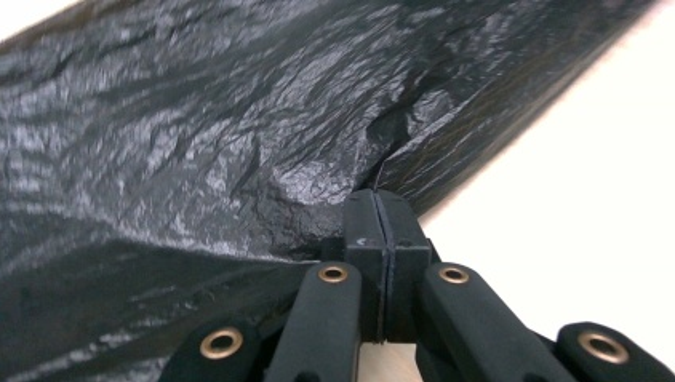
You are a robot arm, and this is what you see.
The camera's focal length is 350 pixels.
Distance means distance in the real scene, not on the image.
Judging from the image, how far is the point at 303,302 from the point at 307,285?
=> 5 millimetres
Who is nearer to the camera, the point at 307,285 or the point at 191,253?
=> the point at 307,285
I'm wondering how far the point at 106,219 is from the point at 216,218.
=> 47 millimetres
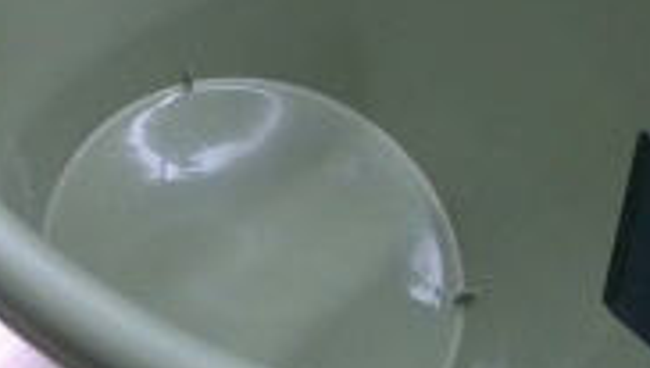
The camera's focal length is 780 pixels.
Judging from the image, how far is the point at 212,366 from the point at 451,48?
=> 150 millimetres
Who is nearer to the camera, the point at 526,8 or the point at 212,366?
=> the point at 212,366
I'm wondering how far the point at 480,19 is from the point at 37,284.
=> 161 millimetres
